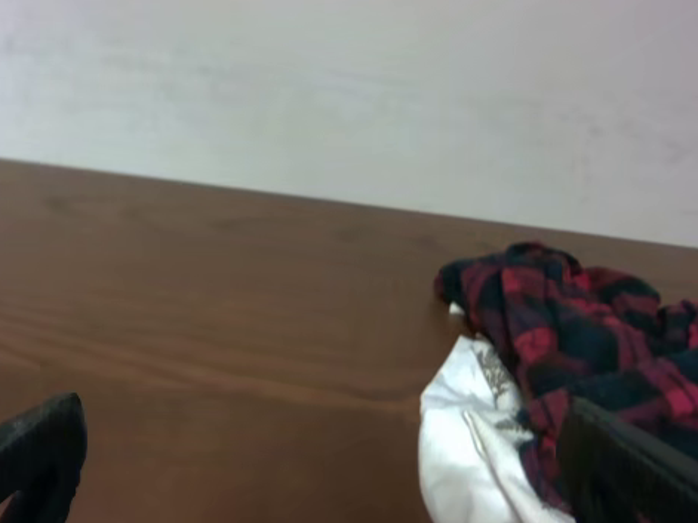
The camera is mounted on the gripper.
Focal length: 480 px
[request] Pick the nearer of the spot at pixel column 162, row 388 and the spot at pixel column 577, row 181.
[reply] The spot at pixel column 162, row 388.
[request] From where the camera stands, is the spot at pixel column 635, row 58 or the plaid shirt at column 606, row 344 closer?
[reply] The plaid shirt at column 606, row 344.
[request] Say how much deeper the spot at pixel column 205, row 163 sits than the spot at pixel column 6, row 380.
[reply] Approx. 11.9 inches.
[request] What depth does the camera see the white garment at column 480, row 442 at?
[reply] Approx. 11.2 inches.
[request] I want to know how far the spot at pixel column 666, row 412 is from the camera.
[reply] Approx. 10.2 inches.
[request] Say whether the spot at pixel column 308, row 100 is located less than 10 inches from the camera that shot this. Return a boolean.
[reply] False
